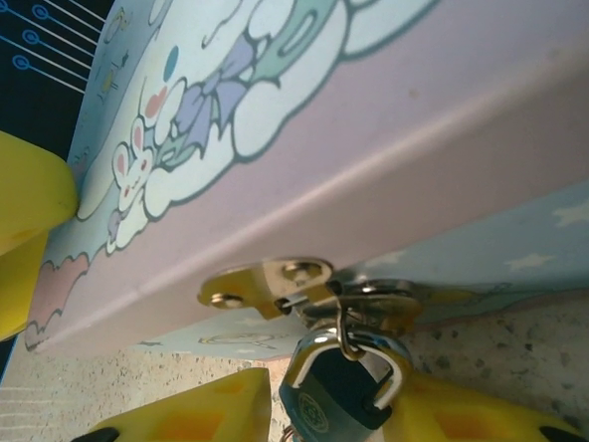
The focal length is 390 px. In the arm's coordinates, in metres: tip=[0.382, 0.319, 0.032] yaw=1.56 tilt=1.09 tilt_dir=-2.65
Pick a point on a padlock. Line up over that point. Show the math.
Padlock: at (334, 402)
Going straight down, the gripper lands at: (325, 387)
Error right in the picture ≈ 0.012 m
Error up in the picture ≈ -0.004 m
Picture right, in the arm's axes = (cos(yaw), sin(yaw)) = (cos(1.56), sin(1.56)) = (0.011, 1.000)
Picture up, in the arm's axes = (-sin(yaw), cos(yaw)) = (-1.000, 0.011)
Move = error right × picture right + error up × picture up = 0.012 × (0.011, 1.000) + (-0.004) × (-1.000, 0.011) = (0.004, 0.012) m
Target = tip + move = (0.382, 0.319) + (0.004, 0.012) = (0.386, 0.331) m
Length of the move = √(0.004² + 0.012²) = 0.013 m
Lined up before the move (within 0.02 m)? 0.013 < 0.02, so yes
